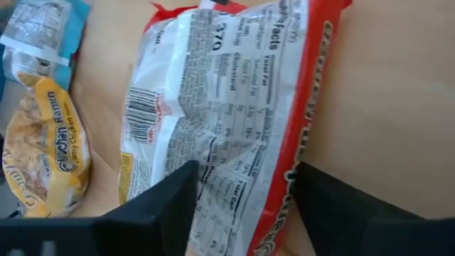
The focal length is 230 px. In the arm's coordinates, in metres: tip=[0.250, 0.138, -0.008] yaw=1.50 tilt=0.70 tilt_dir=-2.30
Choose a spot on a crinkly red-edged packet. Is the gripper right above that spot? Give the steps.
Crinkly red-edged packet: at (227, 121)
Spot straight below the gripper: (248, 168)
Error right in the picture: about 0.002 m
Error up in the picture: about 0.021 m
Picture right, in the arm's axes = (cos(yaw), sin(yaw)) = (cos(1.50), sin(1.50)) = (0.071, 0.997)
Picture up, in the arm's axes = (-sin(yaw), cos(yaw)) = (-0.997, 0.071)
Move = error right * picture right + error up * picture up = 0.002 * (0.071, 0.997) + 0.021 * (-0.997, 0.071) = (-0.021, 0.003) m
Target = tip + move = (0.250, 0.138) + (-0.021, 0.003) = (0.229, 0.141) m
Distance to move = sqrt((-0.021)^2 + 0.003^2) = 0.021 m
Lined up (within 0.02 m)? 0.021 >= 0.02, so no
